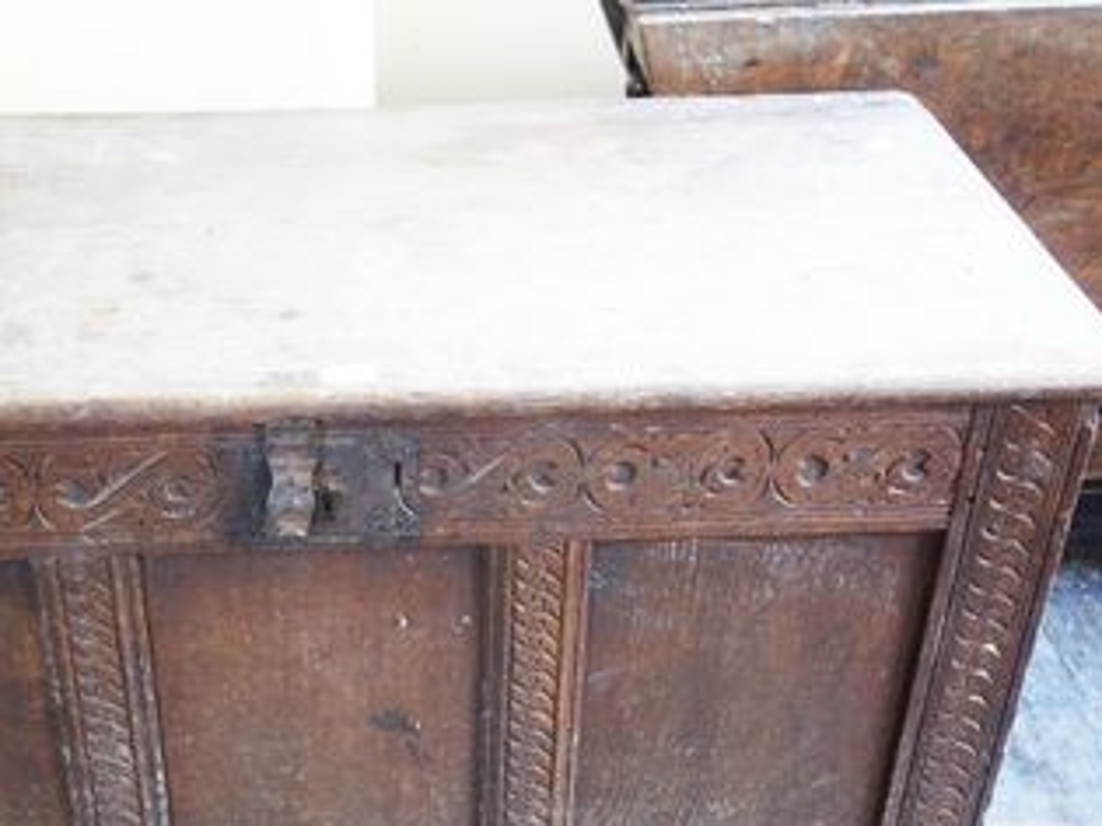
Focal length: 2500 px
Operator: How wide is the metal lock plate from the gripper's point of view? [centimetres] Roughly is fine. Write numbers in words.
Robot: Eleven centimetres.
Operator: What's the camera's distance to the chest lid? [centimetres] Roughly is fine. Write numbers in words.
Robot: Two hundred eight centimetres.
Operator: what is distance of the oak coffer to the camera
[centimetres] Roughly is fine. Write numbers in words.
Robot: Two hundred four centimetres.
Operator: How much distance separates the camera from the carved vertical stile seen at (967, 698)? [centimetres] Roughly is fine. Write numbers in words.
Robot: Two hundred fourteen centimetres.
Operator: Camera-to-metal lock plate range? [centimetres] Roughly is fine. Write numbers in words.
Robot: One hundred ninety-eight centimetres.
